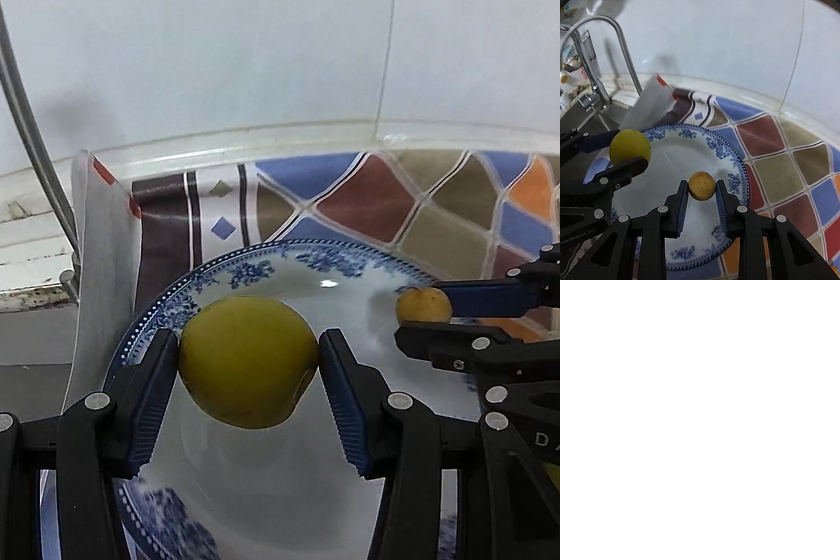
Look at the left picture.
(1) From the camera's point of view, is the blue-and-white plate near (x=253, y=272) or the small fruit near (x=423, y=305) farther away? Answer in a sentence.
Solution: Given the small fruit near (x=423, y=305) and the blue-and-white plate near (x=253, y=272), the farther one from the lens is the blue-and-white plate.
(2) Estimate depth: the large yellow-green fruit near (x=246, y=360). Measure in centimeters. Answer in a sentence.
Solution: From the lens, the large yellow-green fruit near (x=246, y=360) is about 9.8 cm away.
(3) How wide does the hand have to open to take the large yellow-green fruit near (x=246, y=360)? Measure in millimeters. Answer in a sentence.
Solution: The real-world width of the large yellow-green fruit near (x=246, y=360) is close to 45 mm.
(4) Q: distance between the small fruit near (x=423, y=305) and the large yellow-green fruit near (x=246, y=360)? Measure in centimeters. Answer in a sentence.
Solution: Taking depth into account, the small fruit near (x=423, y=305) and the large yellow-green fruit near (x=246, y=360) are 10.0 cm apart.
